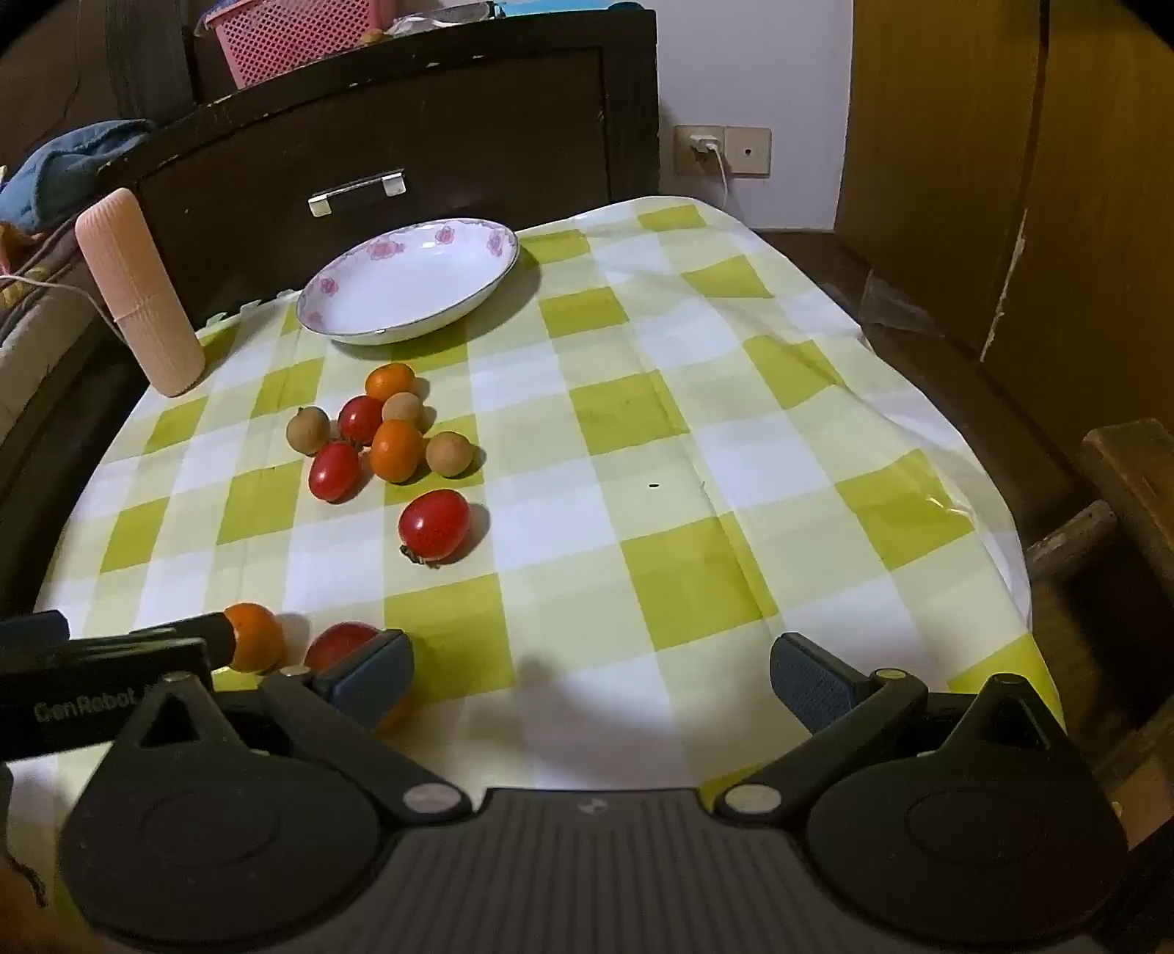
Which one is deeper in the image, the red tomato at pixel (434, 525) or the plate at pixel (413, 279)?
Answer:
The more distant is the plate.
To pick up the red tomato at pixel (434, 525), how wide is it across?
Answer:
Roughly 3.4 centimeters.
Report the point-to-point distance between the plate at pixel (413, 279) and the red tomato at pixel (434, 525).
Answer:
Close to 28.9 centimeters.
